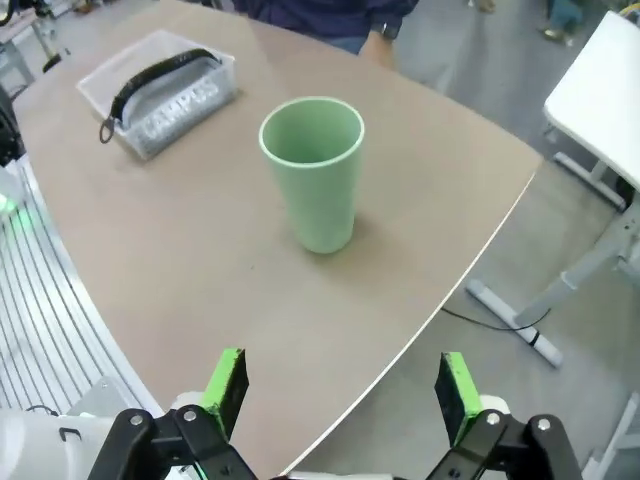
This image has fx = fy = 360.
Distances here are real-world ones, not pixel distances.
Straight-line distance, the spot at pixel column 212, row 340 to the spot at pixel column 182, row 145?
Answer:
approximately 13.3 in
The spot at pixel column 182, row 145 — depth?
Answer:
approximately 21.9 in
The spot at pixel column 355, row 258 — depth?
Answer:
approximately 15.5 in
